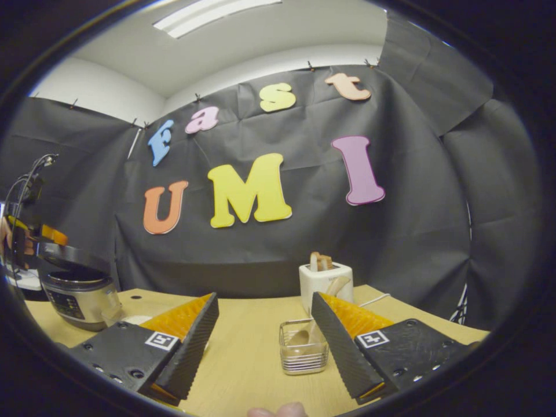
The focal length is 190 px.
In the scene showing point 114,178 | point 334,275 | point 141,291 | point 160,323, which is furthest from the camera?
point 114,178

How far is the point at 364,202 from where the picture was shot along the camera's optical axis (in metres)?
0.67

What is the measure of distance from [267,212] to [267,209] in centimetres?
1.1

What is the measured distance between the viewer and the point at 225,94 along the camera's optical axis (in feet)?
3.35

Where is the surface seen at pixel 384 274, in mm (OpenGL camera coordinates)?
(439, -284, -639)

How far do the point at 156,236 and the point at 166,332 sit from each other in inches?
40.72

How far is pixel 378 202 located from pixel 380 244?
0.18 meters

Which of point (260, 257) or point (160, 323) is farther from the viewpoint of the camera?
point (260, 257)

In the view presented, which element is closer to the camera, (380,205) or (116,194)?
(380,205)

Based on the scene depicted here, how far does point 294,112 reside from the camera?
832 millimetres

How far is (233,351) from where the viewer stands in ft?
1.00

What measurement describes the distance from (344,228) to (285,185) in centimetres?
30.1

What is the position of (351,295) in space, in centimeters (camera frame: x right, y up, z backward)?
(20.8, -26.3, -44.4)

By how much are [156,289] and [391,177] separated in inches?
52.66

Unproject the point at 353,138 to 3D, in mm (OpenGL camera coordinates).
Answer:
(324, 343, -719)

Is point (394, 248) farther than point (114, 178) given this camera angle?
No

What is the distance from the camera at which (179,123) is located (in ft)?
3.52

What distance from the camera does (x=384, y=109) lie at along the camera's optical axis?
67.9cm

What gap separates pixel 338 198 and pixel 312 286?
388mm

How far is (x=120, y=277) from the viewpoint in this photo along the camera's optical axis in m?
0.91

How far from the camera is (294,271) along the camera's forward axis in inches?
27.75

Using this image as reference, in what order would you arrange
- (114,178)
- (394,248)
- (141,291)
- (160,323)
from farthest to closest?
(114,178), (141,291), (394,248), (160,323)

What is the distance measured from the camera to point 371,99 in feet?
2.33
